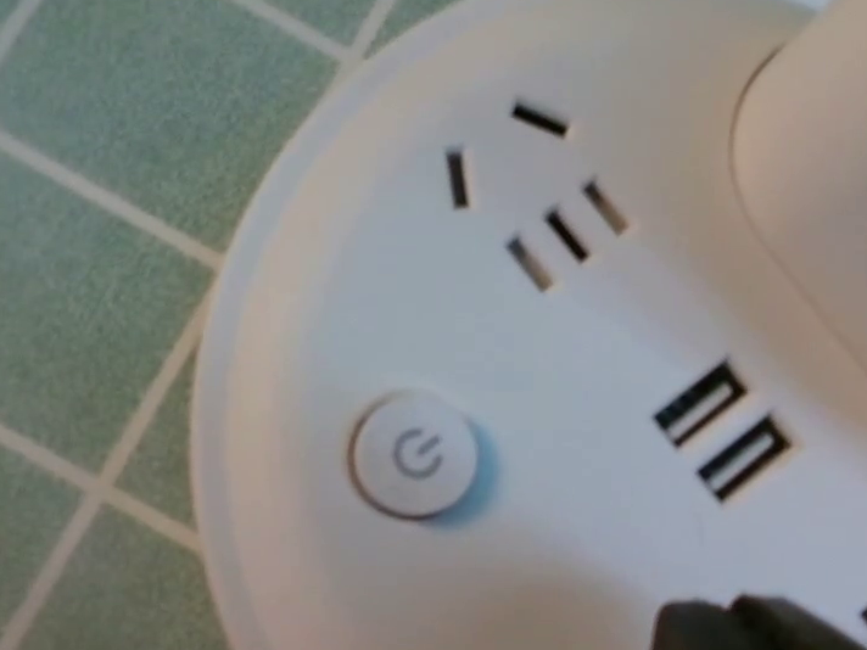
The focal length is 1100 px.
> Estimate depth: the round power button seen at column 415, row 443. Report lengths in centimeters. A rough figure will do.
about 13 cm
